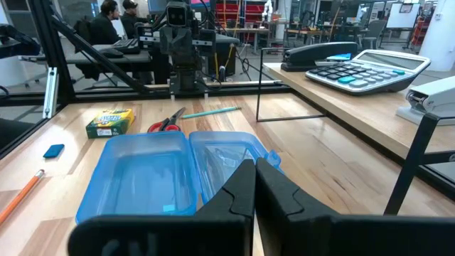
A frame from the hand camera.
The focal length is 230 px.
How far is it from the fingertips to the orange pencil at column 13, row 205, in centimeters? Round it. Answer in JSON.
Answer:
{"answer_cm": 38}
